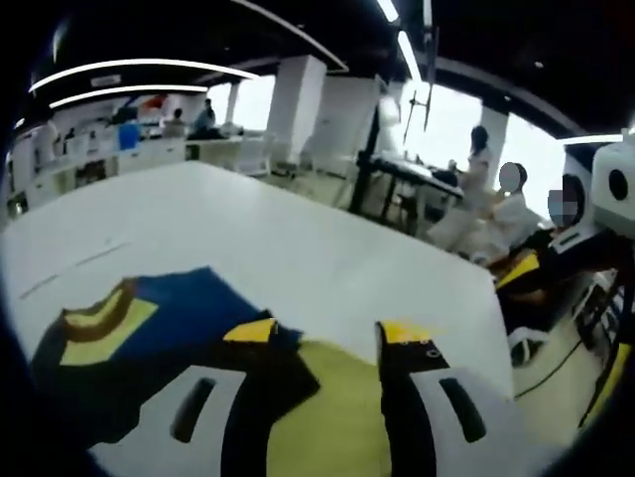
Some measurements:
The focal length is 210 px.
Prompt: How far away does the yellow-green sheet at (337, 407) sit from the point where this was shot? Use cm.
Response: about 12.0 cm

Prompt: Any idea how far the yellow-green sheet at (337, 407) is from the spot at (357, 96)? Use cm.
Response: about 505.0 cm

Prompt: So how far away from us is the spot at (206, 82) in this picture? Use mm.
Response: about 4459 mm

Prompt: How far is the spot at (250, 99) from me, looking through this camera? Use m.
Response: about 4.472 m

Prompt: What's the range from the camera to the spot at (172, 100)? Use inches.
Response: about 156.3 in

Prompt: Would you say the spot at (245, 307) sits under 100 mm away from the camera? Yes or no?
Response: no

